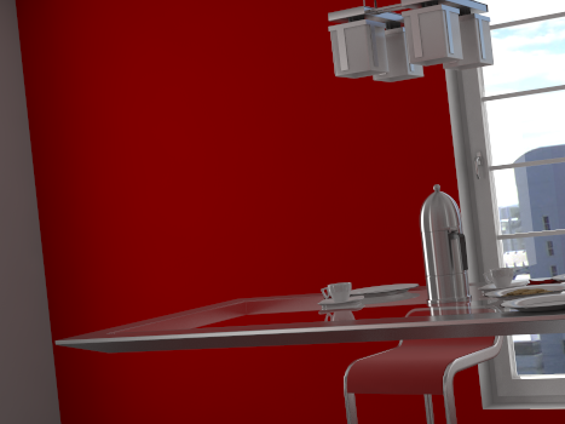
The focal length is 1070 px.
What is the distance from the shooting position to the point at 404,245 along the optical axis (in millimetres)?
4837

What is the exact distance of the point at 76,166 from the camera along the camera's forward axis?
586 centimetres

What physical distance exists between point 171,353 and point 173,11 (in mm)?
1733

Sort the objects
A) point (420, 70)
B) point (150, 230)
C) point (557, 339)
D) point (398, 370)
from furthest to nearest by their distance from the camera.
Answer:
1. point (150, 230)
2. point (557, 339)
3. point (398, 370)
4. point (420, 70)

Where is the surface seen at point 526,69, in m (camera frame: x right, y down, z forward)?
(1.07, -0.62, 4.60)

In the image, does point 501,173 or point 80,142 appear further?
point 80,142

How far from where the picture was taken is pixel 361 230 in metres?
4.95

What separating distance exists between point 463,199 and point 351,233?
0.57 meters

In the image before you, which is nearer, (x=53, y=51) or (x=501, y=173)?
(x=501, y=173)

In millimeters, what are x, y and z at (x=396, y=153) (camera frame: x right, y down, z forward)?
(515, -266, 4832)

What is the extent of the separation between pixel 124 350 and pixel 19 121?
11.3 ft

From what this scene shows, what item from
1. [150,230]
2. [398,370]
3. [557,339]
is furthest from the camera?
[150,230]

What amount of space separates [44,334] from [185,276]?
99 centimetres

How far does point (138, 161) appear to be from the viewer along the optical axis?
564 centimetres

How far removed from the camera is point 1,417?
570 cm

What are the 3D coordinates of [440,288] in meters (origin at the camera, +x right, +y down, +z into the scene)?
(0.38, 0.19, 2.57)

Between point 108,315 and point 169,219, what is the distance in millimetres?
666

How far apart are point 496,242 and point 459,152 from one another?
437mm

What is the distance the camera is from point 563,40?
177 inches

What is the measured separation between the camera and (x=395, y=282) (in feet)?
16.0

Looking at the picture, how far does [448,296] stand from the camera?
257cm

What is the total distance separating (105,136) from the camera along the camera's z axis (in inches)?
226
